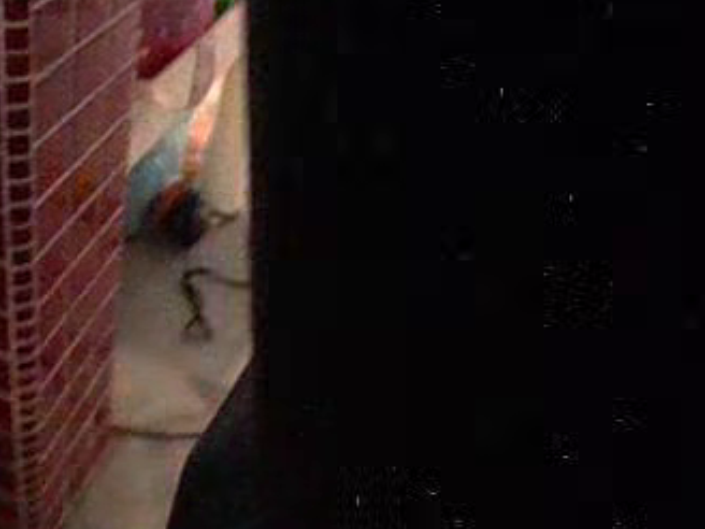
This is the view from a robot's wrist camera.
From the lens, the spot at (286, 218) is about 65 mm away.
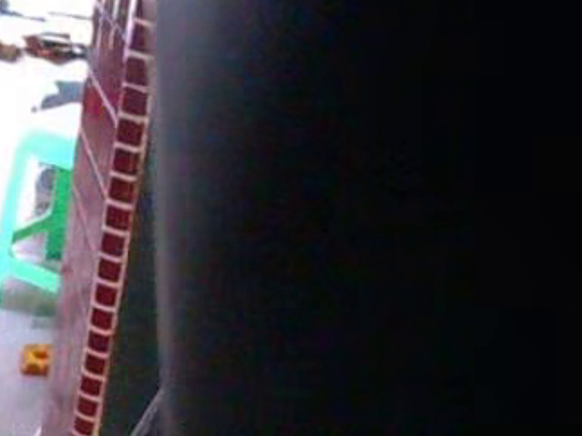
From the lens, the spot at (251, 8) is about 62 mm away.
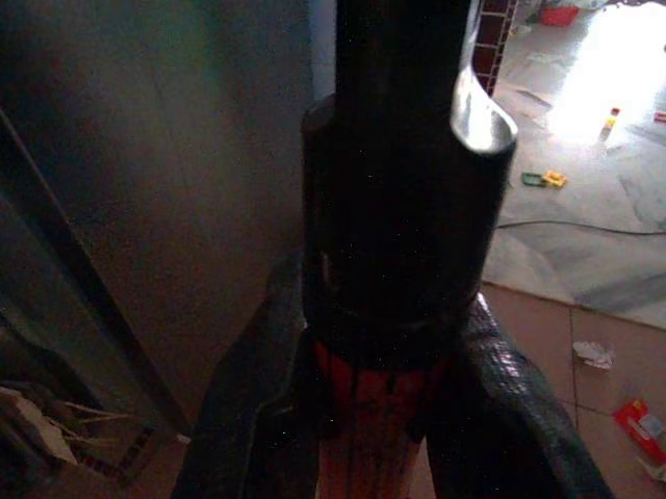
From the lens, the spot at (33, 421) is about 631 mm away.
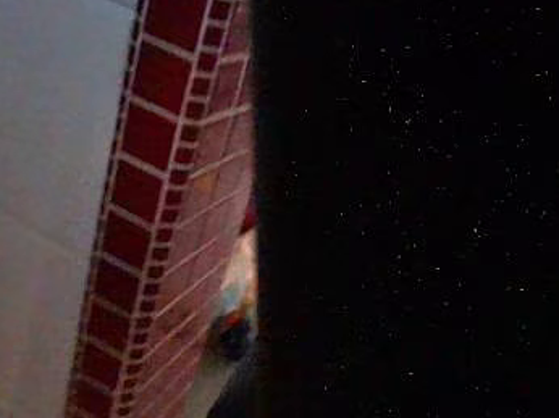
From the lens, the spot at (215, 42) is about 434 mm away.
